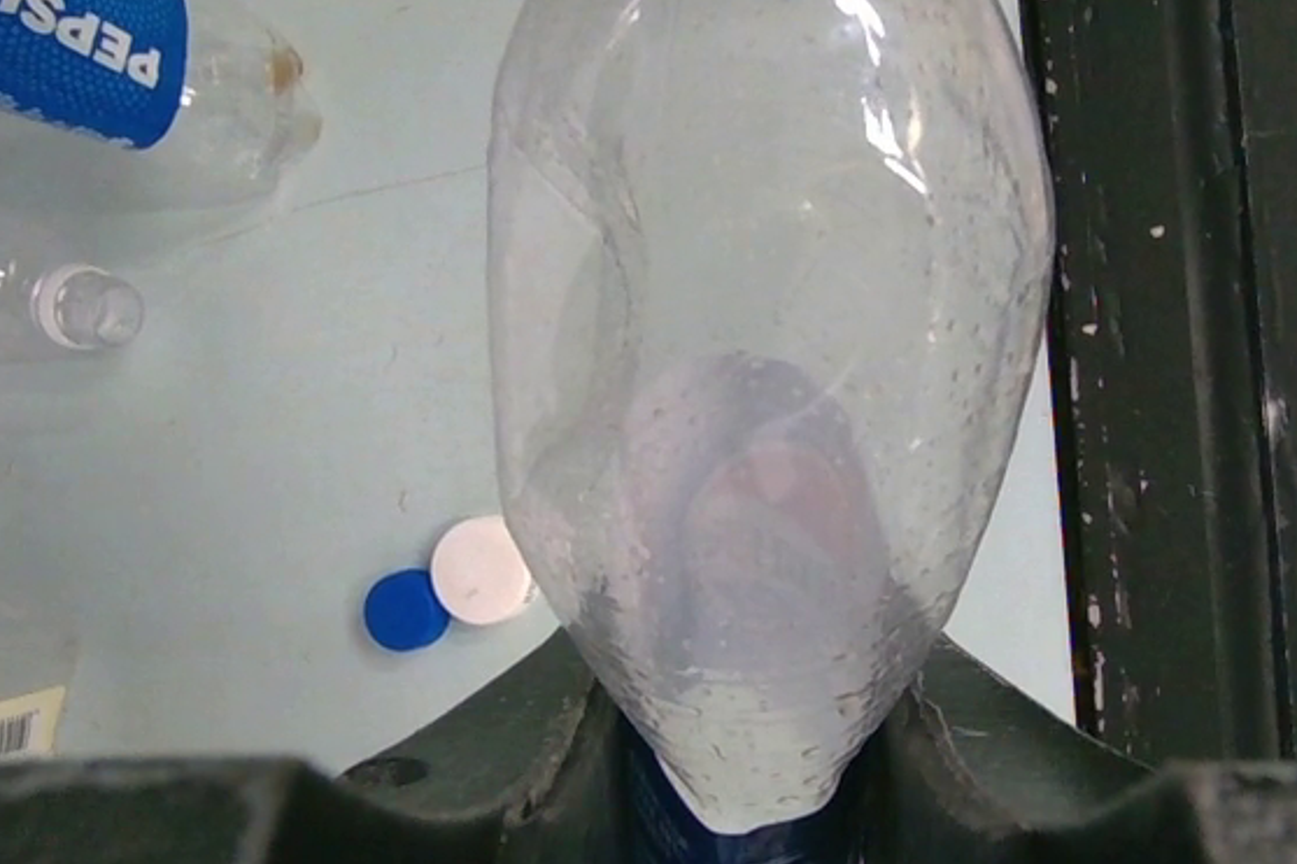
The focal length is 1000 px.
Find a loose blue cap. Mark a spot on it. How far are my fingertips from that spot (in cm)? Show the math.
Where the fingertips would meet: pixel (758, 576), depth ≈ 14.9 cm
Loose blue cap: pixel (404, 608), depth ≈ 37.3 cm
Forward = object depth − fingertip depth = 37.3 − 14.9 = 22.4 cm
Right of the fingertips ≈ -13.6 cm
Down from the fingertips ≈ 3.9 cm
Total distance = √(forward² + right² + down²) = √(22.4² + (-13.6)² + 3.9²) = 26.5 cm
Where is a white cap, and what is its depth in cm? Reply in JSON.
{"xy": [480, 569], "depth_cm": 36.7}
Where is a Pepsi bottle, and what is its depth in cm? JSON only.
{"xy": [61, 36], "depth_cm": 28.2}
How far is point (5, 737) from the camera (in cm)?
37.4
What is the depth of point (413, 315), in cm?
38.2
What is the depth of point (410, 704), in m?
0.381
